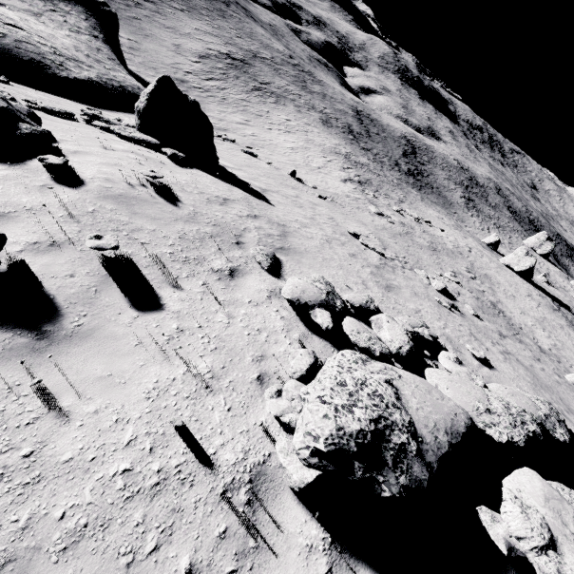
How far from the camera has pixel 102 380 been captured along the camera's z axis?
149 inches

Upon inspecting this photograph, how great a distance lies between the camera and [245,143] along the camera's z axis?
27270 mm

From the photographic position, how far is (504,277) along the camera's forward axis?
26.1 meters

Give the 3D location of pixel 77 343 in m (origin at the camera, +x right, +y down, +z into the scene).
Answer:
(-2.82, 0.76, 4.14)

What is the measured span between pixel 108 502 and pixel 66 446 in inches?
28.2

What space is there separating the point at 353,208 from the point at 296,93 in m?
43.6

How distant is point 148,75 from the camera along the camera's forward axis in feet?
109

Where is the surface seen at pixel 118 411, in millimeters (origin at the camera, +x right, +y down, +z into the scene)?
(-1937, 1437, 3530)

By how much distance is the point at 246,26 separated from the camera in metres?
65.3

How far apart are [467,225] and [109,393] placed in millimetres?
69498

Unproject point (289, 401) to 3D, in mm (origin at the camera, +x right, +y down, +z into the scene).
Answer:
(36, 1465, 3904)

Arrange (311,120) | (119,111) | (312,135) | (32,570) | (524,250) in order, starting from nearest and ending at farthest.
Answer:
(32,570) → (119,111) → (524,250) → (312,135) → (311,120)

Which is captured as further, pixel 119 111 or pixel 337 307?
pixel 119 111

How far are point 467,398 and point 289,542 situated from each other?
3605 mm

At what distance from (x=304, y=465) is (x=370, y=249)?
12022mm

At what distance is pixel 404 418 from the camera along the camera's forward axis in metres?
3.90

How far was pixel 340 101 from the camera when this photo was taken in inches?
2627

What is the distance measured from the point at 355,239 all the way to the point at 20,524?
13676 mm

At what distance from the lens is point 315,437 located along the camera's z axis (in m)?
3.25

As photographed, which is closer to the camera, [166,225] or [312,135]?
[166,225]

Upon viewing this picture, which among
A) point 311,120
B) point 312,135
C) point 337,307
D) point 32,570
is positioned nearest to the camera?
point 32,570

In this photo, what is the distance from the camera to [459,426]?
14.0 ft

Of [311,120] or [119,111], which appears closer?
[119,111]
